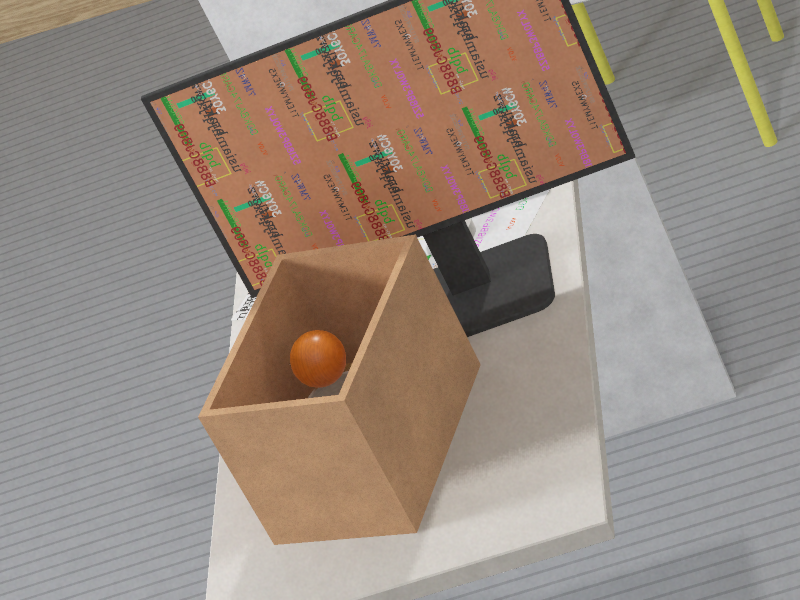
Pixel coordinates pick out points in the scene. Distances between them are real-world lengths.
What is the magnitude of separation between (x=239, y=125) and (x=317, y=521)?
0.515 metres

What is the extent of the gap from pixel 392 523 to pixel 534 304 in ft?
1.325

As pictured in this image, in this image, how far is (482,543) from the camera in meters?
2.875

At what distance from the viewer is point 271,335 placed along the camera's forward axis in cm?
306.2

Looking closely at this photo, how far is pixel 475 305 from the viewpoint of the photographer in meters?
3.236

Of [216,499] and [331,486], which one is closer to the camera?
[331,486]

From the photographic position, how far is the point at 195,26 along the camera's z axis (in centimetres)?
633.1

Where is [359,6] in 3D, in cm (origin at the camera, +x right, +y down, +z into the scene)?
(-6.4, -46.4, 387.1)

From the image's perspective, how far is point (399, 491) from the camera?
291.1 cm

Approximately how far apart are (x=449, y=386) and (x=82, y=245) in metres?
2.749

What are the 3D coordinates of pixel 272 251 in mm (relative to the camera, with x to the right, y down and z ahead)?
(-167, -64, 3210)

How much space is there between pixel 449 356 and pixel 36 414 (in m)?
2.293

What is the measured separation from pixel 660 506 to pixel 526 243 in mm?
1026

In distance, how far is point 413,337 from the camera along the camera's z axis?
2990 millimetres

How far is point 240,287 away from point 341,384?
0.488 metres

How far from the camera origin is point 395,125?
3106 millimetres

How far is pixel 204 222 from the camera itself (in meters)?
5.541

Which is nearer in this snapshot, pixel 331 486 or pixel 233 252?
pixel 331 486

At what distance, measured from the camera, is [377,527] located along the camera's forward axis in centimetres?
295.2

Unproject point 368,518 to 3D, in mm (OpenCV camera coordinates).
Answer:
(-38, 263, 2945)
